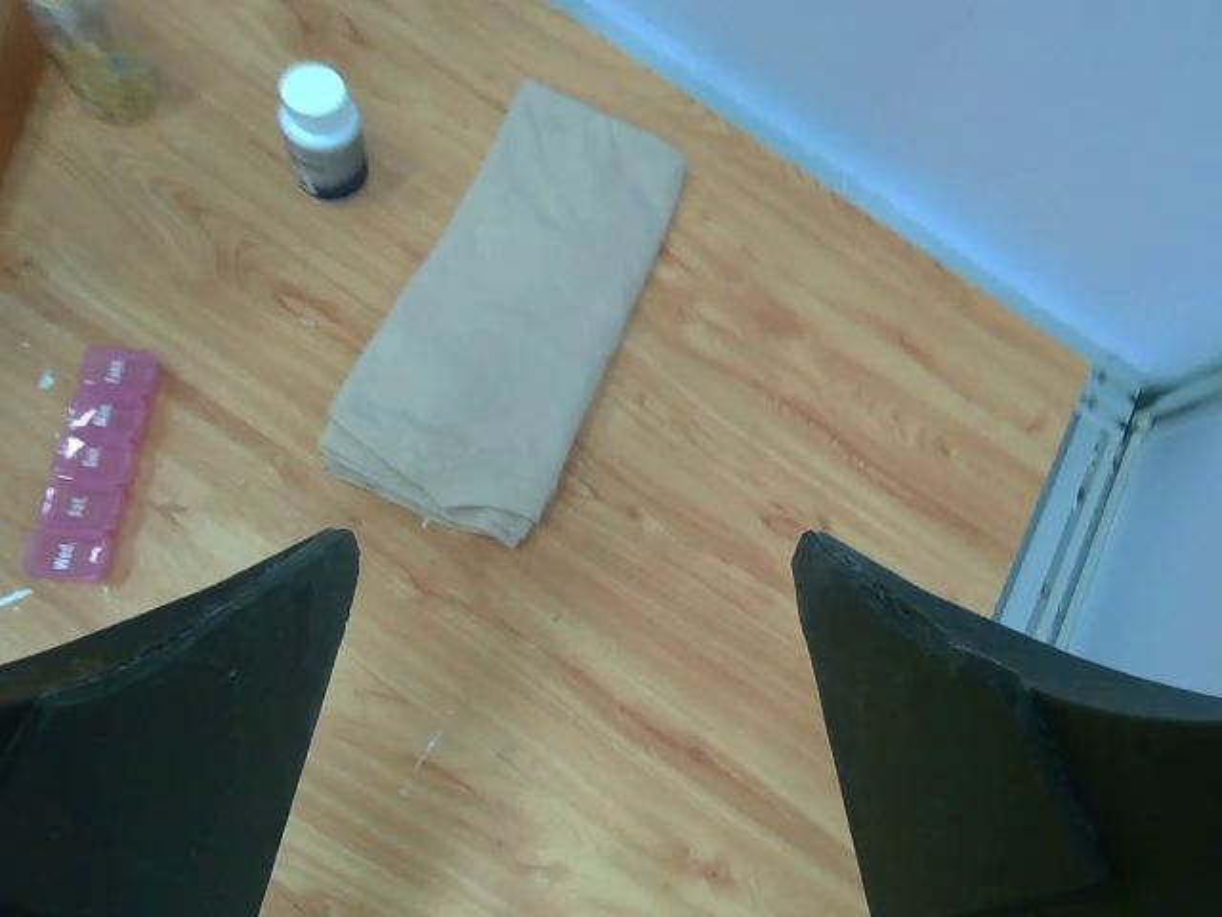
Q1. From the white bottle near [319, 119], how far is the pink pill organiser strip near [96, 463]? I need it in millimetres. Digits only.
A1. 247

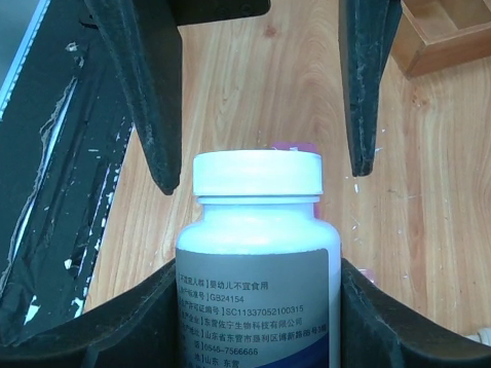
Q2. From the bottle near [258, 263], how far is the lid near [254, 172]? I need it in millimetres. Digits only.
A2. 23

